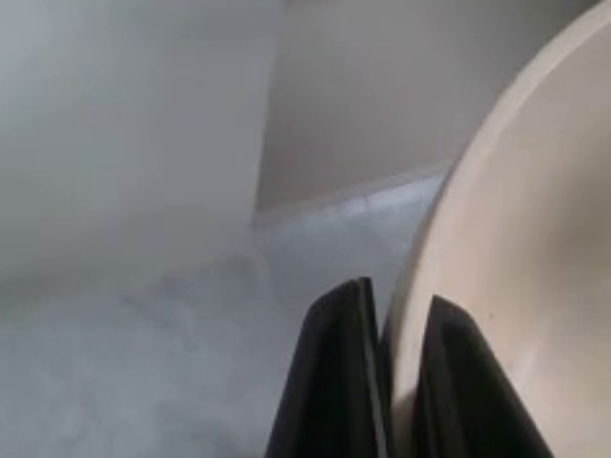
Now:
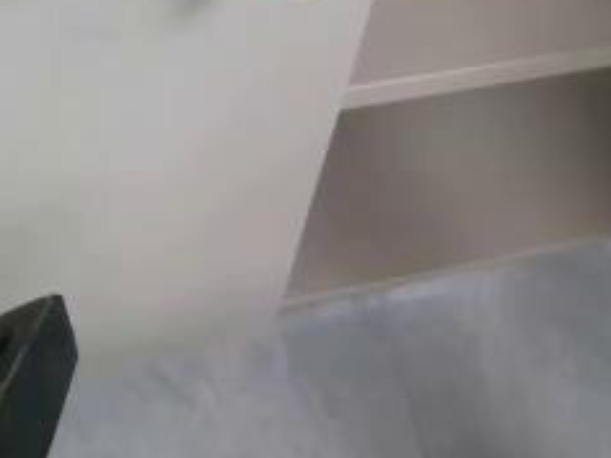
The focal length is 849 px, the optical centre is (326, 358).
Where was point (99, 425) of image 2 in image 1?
[75, 357]
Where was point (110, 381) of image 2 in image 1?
[82, 310]
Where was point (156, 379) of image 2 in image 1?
[131, 304]
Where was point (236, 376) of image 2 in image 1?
[216, 296]
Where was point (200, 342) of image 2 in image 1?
[170, 263]
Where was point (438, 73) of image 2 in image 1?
out of view
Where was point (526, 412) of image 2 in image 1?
hidden
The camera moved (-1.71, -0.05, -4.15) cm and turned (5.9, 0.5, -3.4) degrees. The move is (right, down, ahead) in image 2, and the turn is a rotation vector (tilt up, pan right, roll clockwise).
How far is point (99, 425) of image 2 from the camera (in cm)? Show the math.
In image 1: (75, 357)
Lens distortion: small
With the camera's turn undone = (75, 357) rotated by (-5.9, -0.5, 3.4) degrees = (64, 430)
Parallax in x = 64 - 99 = -35 px
Pixels from centre = 64 - 326 = -262 px
Depth = (focal length * move right - pixels from centre * move ahead) / parallax = (849 * (-1.71) - (-262) * (-4.15)) / (-35) = (-1451.79 - 1087.3) / (-35) = -2539.09 / (-35) = 72.5 cm
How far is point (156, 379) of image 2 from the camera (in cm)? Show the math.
In image 1: (131, 304)
Lens distortion: small
With the camera's turn undone = (131, 304) rotated by (-5.9, -0.5, 3.4) degrees = (125, 380)
Parallax in x = 125 - 156 = -31 px
Pixels from centre = 125 - 326 = -201 px
Depth = (focal length * move right - pixels from centre * move ahead) / parallax = (849 * (-1.71) - (-201) * (-4.15)) / (-31) = (-1451.79 - 834.15) / (-31) = -2285.94 / (-31) = 73.7 cm
